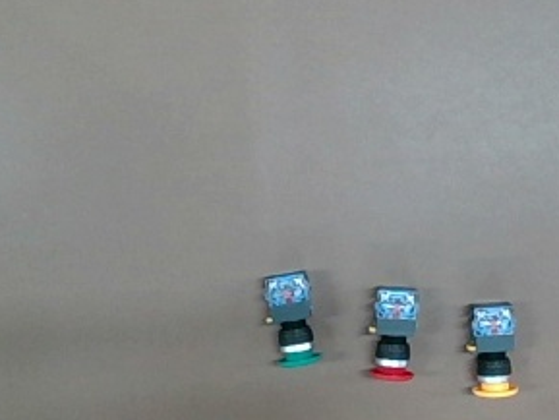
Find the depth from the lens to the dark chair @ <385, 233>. dark chair not visible
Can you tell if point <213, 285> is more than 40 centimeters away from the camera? yes
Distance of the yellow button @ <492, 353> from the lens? 61 centimeters
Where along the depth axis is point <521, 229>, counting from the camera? 62 centimeters
